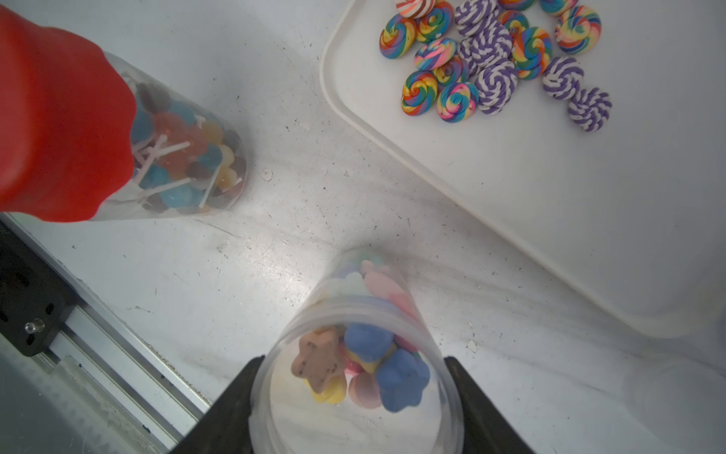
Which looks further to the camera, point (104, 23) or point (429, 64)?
point (104, 23)

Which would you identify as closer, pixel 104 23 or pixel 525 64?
pixel 525 64

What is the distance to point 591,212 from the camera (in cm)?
17.9

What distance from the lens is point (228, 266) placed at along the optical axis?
213 mm

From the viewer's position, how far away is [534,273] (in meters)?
0.19

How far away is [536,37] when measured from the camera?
0.17 metres

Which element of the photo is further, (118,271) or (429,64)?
(118,271)

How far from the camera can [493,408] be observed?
0.227ft

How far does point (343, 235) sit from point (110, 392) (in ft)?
0.84

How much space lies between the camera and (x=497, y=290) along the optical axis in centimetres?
19.1

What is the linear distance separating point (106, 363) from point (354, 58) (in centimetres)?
32.8

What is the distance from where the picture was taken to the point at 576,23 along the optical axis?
165 mm

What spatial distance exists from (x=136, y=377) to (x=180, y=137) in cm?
22.0

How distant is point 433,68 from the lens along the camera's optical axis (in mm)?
170

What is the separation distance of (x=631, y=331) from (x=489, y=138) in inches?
6.51

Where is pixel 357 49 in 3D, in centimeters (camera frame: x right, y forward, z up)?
(0.4, 18.8, 12.3)

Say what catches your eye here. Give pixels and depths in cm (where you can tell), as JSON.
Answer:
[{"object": "open jar", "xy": [354, 310]}, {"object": "desk", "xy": [274, 236], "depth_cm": 20.7}, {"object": "white tray", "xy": [510, 176], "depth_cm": 18.3}]

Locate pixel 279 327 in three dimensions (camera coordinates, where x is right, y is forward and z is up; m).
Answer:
(-0.061, 0.211, -0.078)
